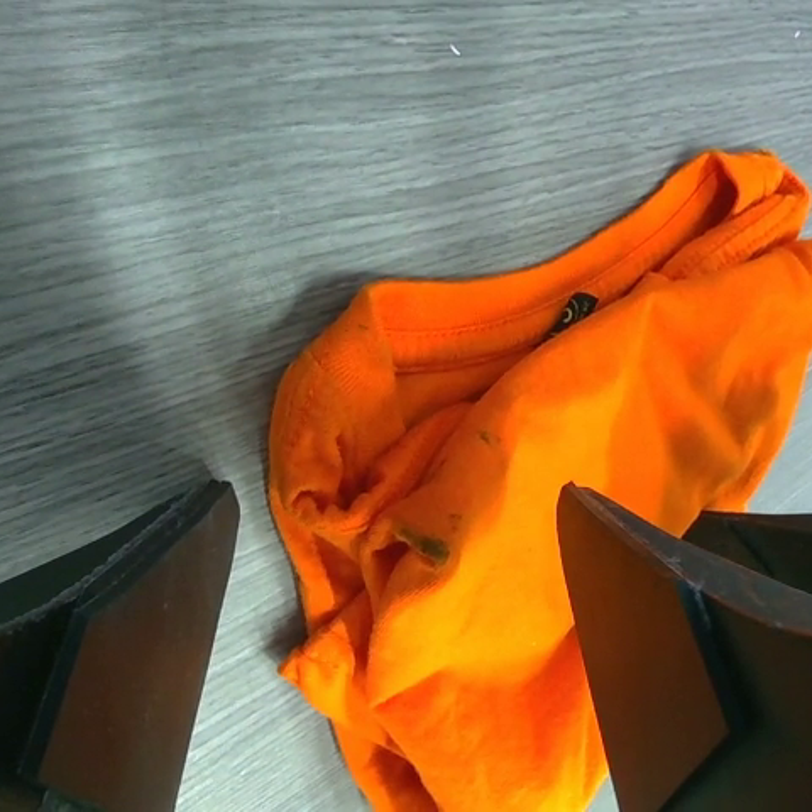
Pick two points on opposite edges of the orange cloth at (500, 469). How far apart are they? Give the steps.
Real size ~ 19.3 cm
Endpoints: (346, 759), (640, 209)
Size in the image = sqrt((640 - 346)**2 + (759 - 209)**2) = 624 px
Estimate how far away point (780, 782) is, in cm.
6.6
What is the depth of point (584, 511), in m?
0.12
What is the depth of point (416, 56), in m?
0.14
